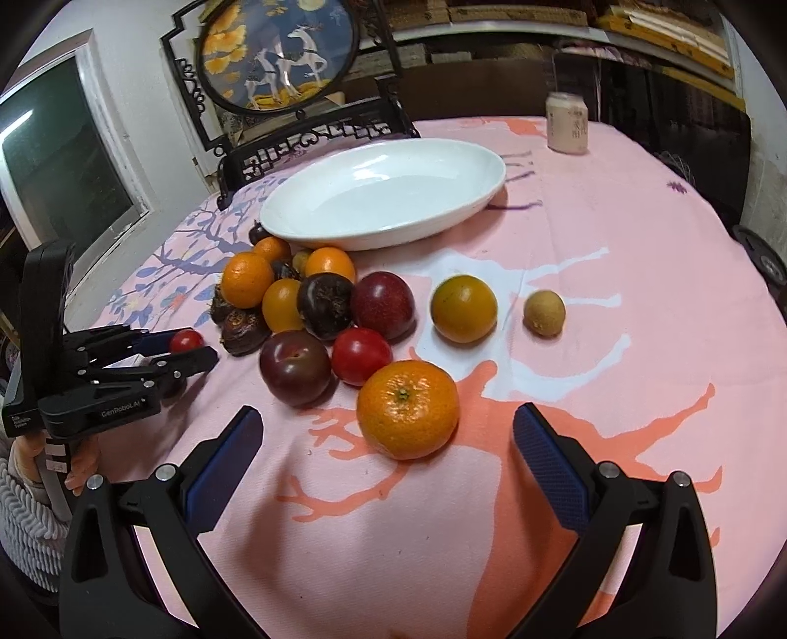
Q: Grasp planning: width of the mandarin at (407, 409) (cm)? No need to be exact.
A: 4
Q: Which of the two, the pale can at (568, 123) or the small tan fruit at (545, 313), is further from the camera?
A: pale can
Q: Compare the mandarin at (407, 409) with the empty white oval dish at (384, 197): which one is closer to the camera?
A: mandarin
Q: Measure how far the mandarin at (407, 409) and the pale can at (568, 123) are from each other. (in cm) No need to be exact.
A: 43
